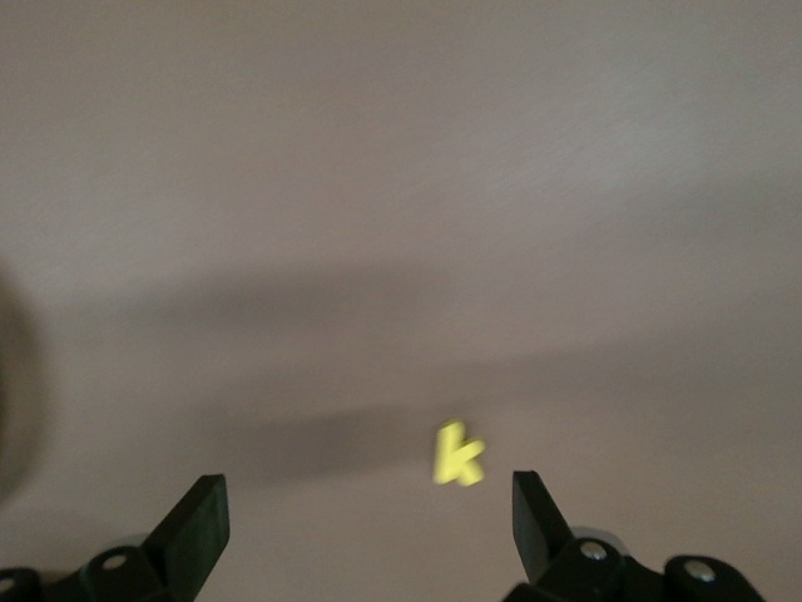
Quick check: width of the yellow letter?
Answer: 2.5 cm.
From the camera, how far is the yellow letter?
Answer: 26.9 cm.
